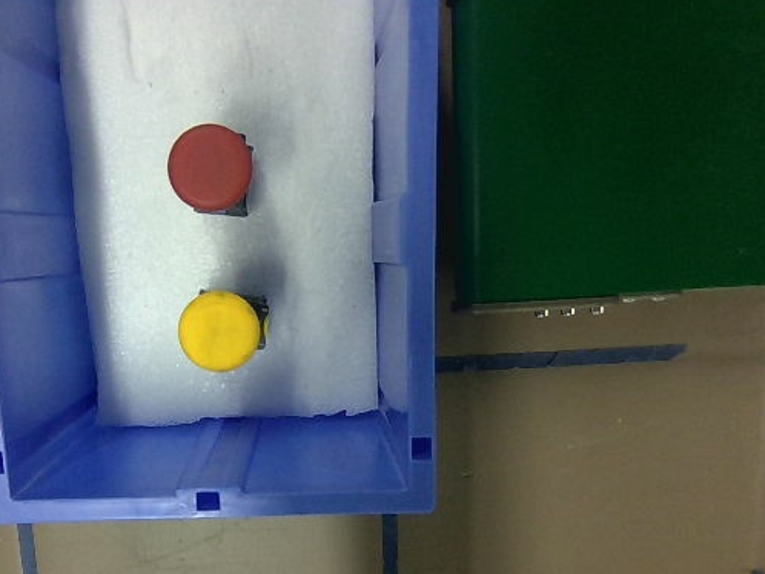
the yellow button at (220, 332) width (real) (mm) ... 41
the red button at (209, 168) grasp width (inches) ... 1.5
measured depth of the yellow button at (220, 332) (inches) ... 13.4
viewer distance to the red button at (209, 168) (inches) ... 12.5
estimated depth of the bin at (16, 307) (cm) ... 33.9
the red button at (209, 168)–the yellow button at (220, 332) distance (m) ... 0.075
